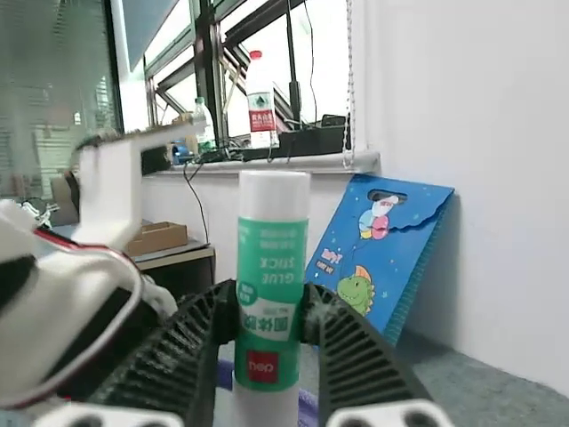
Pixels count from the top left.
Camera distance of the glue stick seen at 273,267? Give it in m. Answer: 0.114
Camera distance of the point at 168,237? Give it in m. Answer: 1.258
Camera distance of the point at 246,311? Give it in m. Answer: 0.117
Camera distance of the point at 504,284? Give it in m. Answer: 0.467
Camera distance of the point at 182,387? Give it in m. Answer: 0.082
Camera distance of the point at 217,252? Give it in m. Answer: 1.184
